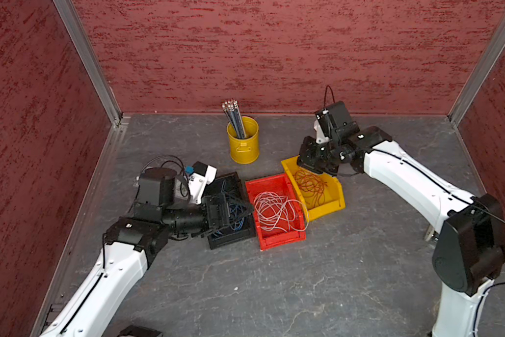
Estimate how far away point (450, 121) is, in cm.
125.9
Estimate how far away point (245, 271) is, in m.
0.893
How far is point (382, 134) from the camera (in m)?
0.656
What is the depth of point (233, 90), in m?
1.198
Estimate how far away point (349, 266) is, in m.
0.900
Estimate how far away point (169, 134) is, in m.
1.188
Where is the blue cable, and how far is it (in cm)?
(234, 210), 94.9 cm
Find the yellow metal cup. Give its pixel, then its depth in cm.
(247, 150), 104.4 cm
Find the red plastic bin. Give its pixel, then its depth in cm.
(279, 218), 97.2 cm
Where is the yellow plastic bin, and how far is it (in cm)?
(321, 194), 103.7 cm
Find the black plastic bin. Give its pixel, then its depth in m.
(240, 216), 0.697 m
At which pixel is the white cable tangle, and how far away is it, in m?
(291, 269), 0.898 m
